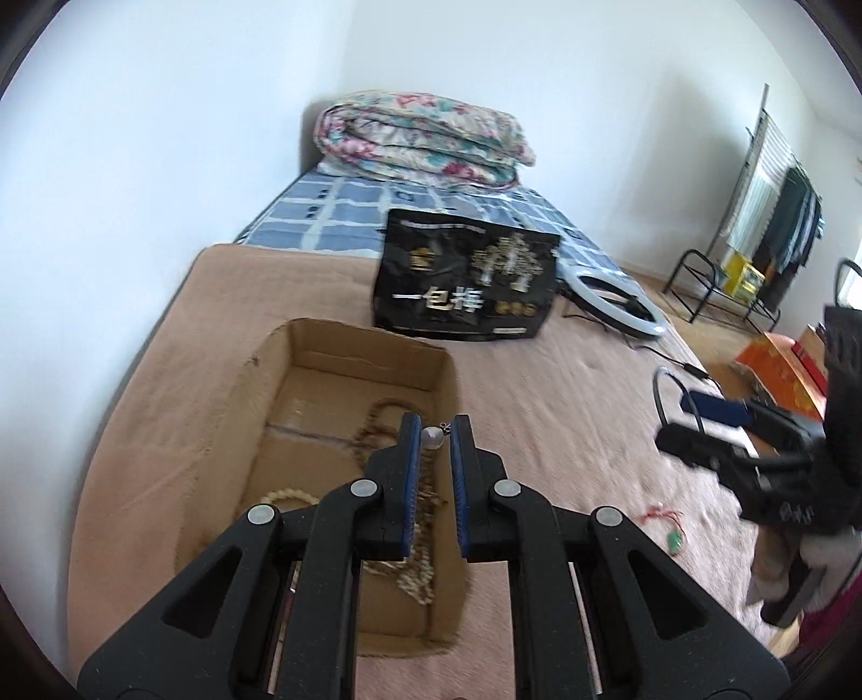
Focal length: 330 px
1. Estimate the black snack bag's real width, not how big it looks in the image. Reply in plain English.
The true width of the black snack bag is 15.2 cm.
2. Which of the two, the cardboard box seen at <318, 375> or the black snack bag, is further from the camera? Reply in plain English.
Of the cardboard box seen at <318, 375> and the black snack bag, the one sitting further away is the black snack bag.
